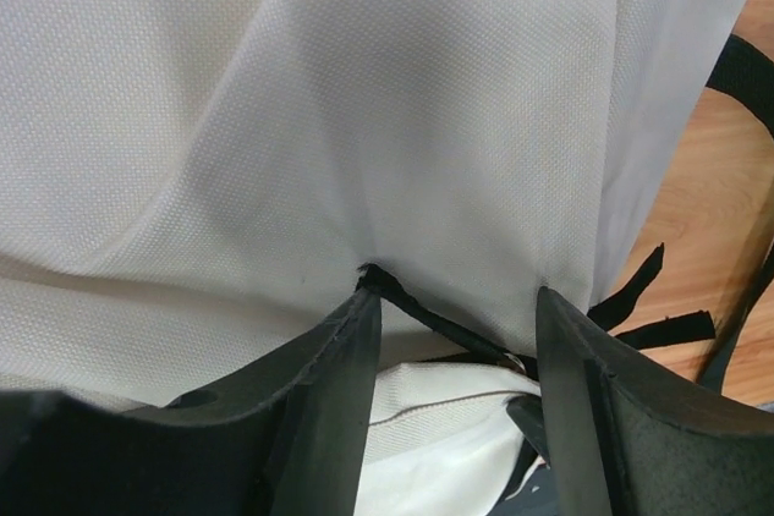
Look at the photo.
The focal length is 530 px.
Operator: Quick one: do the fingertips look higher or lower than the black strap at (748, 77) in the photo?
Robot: The fingertips are lower in the photo.
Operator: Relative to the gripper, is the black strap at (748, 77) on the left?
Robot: No.
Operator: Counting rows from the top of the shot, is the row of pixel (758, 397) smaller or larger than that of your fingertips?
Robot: The row number is larger for pixel (758, 397).
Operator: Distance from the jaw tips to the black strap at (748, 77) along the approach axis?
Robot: 11.2 centimetres in the pointing direction.
